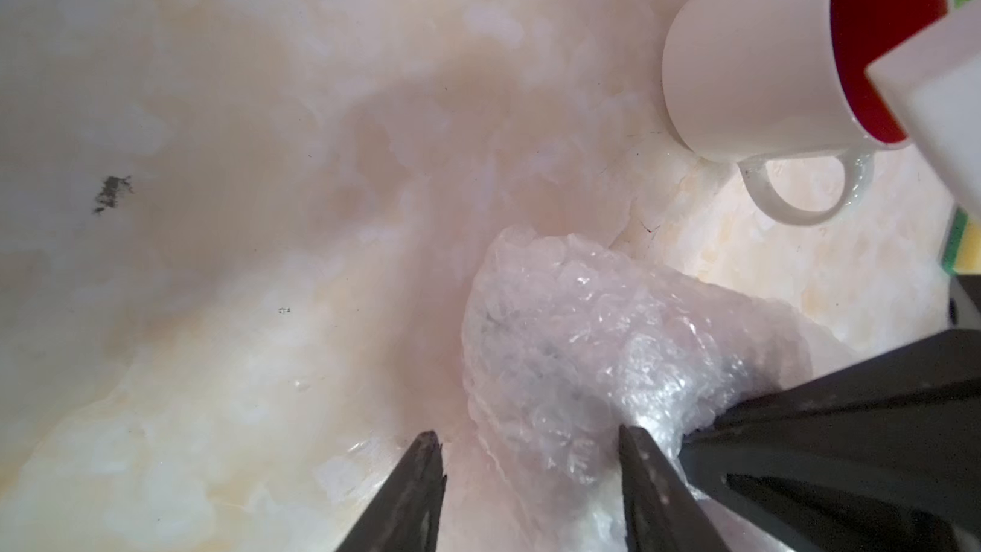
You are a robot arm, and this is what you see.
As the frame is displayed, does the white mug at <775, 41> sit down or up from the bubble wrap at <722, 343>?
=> up
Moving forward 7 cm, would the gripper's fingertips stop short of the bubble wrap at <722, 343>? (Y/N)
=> N
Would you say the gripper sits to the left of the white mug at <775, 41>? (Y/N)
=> Y
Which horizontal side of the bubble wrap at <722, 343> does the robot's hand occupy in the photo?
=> left
